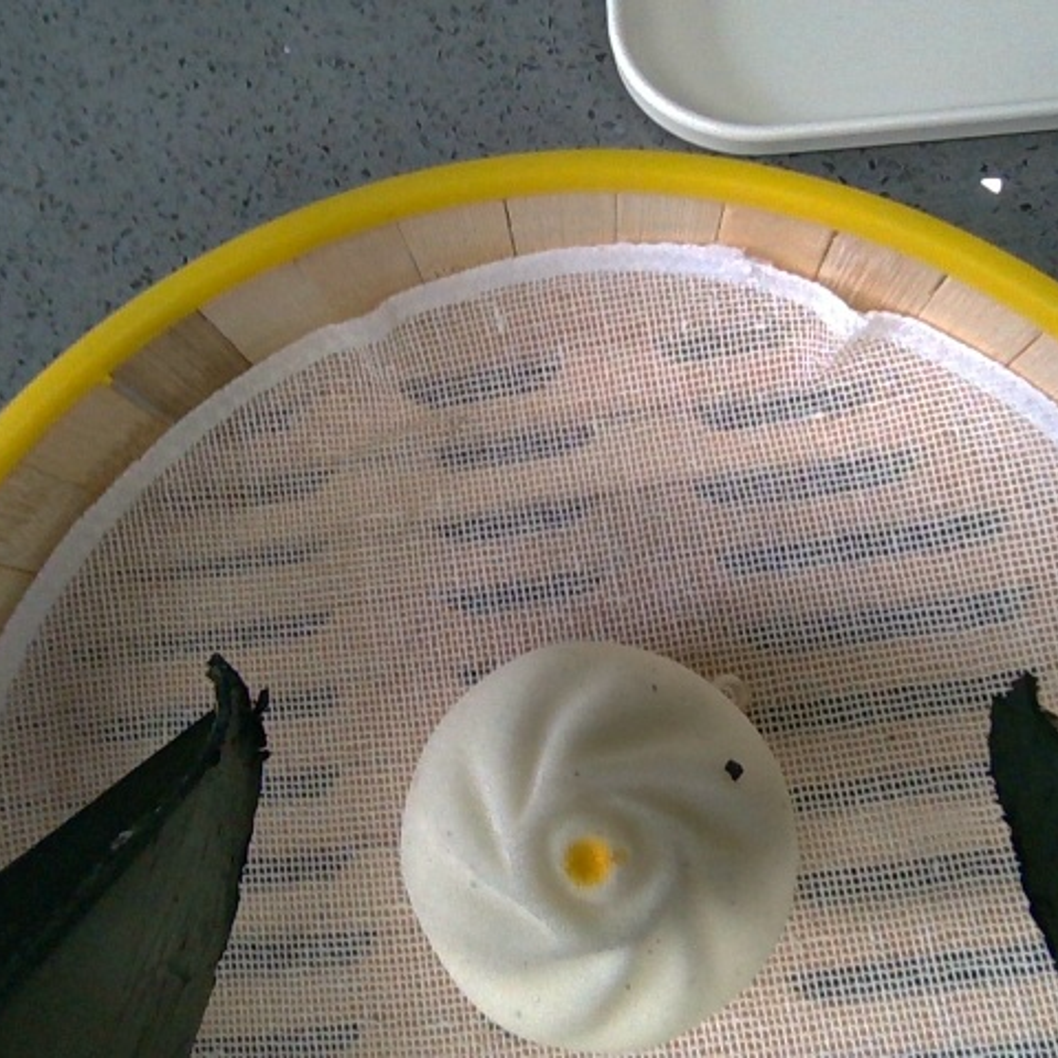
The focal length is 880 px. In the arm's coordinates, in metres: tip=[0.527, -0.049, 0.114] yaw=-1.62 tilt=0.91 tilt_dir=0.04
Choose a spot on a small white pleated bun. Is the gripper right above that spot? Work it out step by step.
Small white pleated bun: at (591, 873)
Where the gripper would land: (613, 748)
Gap right in the picture ≈ -0.003 m
Gap up in the picture ≈ -0.015 m
Picture right, in the arm's axes = (cos(yaw), sin(yaw)) = (cos(-1.62), sin(-1.62)) = (-0.049, -0.999)
Picture up, in the arm's axes = (-sin(yaw), cos(yaw)) = (0.999, -0.049)
Move = gap right × picture right + gap up × picture up = -0.003 × (-0.049, -0.999) + (-0.015) × (0.999, -0.049) = (-0.015, 0.004) m
Goal = tip + move = (0.527, -0.049) + (-0.015, 0.004) = (0.512, -0.045) m
Length of the move = √((-0.015)² + 0.004²) = 0.016 m
Lined up (within 0.02 m)? 0.016 < 0.02, so yes
